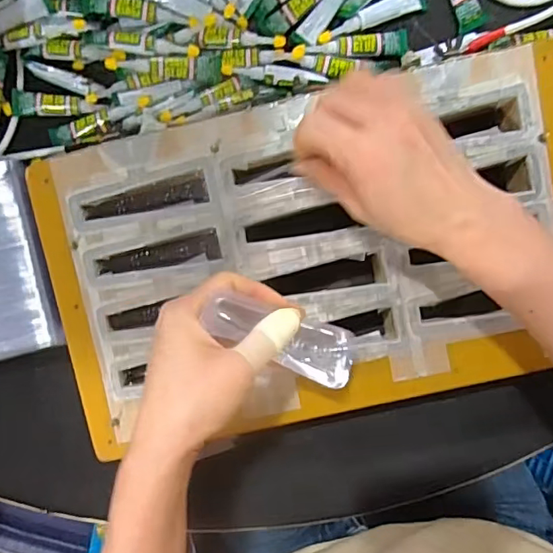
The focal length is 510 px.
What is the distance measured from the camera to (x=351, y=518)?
17.17 inches

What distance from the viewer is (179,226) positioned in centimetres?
37.7

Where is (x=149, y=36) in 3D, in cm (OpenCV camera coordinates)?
(-9.5, -17.5, 39.0)

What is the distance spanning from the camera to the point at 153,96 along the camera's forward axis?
398 mm

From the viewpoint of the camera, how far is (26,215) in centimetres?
37.4

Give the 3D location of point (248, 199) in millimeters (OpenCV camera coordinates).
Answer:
(-21, -55, 377)

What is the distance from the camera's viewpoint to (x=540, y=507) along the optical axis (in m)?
0.494

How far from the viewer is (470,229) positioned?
307 mm

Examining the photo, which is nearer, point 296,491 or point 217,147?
point 217,147

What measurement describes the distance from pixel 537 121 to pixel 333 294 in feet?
0.606

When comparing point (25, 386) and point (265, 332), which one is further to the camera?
point (25, 386)

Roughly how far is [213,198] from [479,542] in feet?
1.011

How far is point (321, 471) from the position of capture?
42.9 cm

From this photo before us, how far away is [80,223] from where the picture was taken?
1.209ft

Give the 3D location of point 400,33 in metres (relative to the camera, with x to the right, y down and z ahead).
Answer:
(0.092, -0.183, 0.425)

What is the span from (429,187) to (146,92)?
22.6 cm

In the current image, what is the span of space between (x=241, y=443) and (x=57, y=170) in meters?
0.256

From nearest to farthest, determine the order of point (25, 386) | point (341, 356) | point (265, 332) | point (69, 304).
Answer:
1. point (265, 332)
2. point (341, 356)
3. point (69, 304)
4. point (25, 386)

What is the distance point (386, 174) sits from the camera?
30.5cm

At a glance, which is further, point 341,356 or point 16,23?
point 16,23

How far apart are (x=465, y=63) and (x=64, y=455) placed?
431 mm

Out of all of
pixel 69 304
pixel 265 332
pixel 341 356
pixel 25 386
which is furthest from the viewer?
pixel 25 386

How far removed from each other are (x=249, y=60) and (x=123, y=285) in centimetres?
19.4
